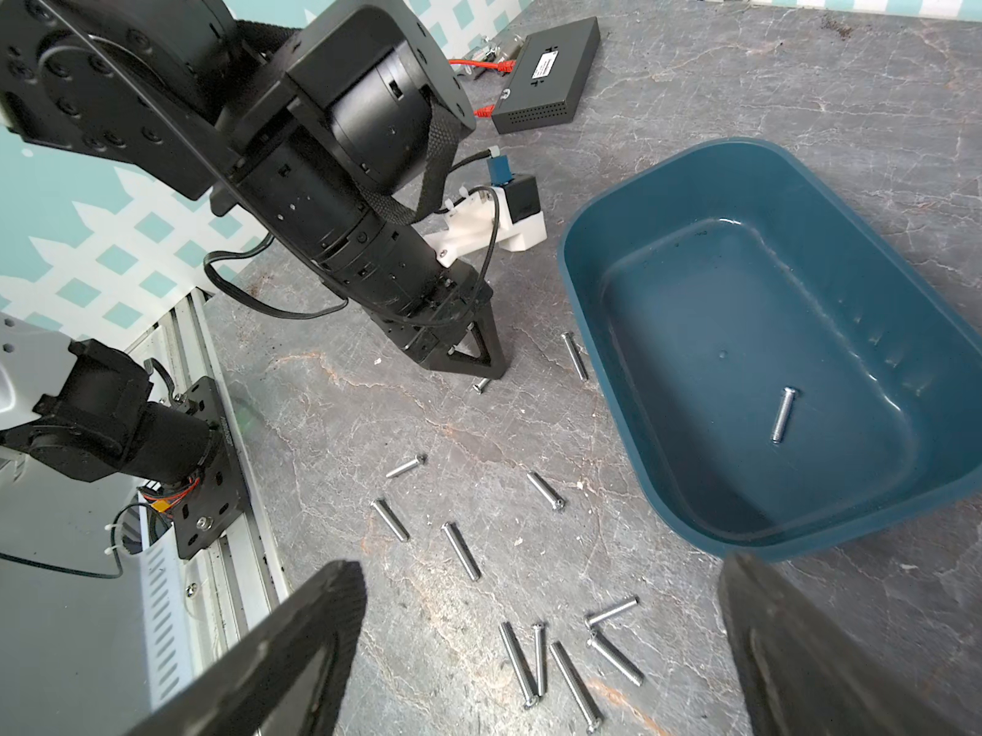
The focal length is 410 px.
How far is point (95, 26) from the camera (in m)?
0.152
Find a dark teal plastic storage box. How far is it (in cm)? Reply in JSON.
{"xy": [736, 287], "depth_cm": 31.1}
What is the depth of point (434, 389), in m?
0.369
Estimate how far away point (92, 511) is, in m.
0.457
